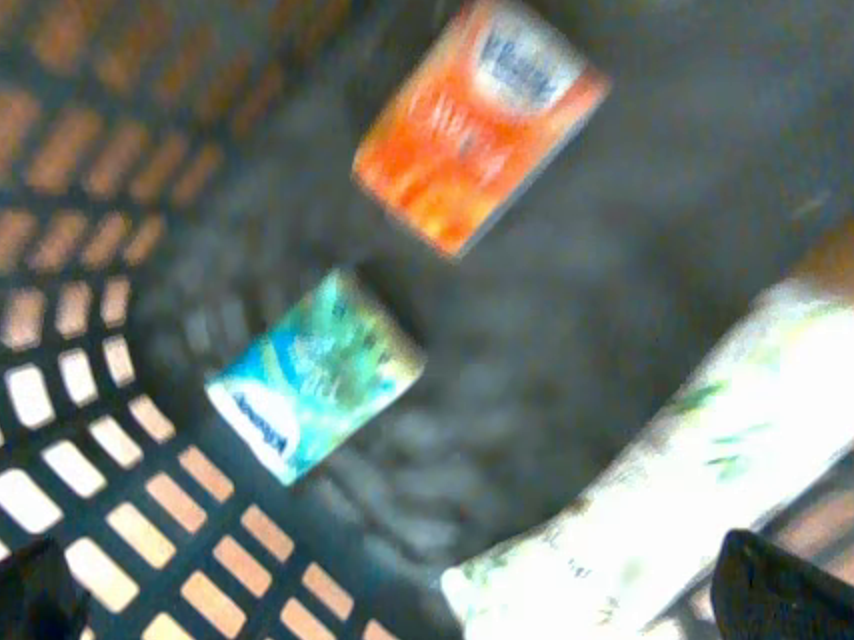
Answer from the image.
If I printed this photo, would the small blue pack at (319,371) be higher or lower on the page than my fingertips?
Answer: Higher
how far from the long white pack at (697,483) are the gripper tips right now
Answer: Approximately 15.1 cm
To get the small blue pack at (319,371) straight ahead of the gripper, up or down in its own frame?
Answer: Down
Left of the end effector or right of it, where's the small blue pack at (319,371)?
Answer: Left
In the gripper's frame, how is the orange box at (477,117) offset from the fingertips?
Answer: Right by 2.7 cm / up by 4.4 cm / forward by 16.0 cm
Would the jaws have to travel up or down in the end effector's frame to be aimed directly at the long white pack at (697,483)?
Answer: Down
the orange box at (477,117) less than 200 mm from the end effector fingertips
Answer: Yes
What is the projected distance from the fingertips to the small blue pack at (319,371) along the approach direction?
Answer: Approximately 14.3 cm
